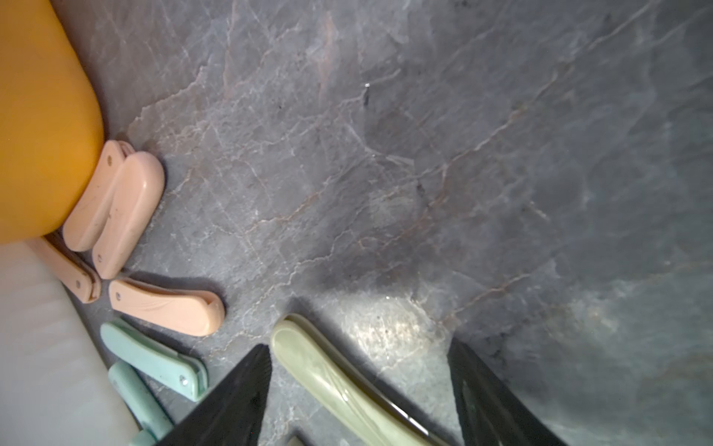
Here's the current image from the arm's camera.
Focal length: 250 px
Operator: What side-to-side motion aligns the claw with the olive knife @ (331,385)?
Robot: left 12 mm
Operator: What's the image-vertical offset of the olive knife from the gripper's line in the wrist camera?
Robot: down 22 mm
